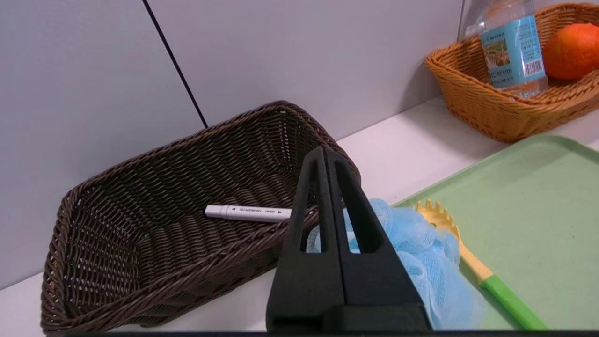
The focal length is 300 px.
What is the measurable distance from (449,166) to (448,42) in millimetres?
199

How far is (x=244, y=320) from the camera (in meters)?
0.305

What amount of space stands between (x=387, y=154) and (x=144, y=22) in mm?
338

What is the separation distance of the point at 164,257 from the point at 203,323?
0.332 feet

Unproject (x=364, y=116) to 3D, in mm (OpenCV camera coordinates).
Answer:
(107, -79, 477)

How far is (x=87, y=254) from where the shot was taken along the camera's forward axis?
0.311 metres

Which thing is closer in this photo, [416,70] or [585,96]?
[585,96]

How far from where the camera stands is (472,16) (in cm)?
44.2

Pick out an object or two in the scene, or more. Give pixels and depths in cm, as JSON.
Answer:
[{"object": "dark basket", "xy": [140, 244], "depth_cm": 39.0}, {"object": "marker", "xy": [248, 212], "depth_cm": 37.6}]

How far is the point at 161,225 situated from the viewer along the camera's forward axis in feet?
1.343

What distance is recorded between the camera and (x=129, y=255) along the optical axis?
369 mm

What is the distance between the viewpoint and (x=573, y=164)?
1.142ft

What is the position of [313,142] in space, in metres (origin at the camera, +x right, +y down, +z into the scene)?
(0.019, -0.028, 0.347)

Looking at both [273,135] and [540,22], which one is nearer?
[273,135]

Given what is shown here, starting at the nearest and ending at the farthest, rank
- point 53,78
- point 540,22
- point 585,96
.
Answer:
1. point 53,78
2. point 585,96
3. point 540,22

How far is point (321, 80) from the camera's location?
411mm

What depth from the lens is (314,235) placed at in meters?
0.266

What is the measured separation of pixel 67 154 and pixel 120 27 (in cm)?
16.0
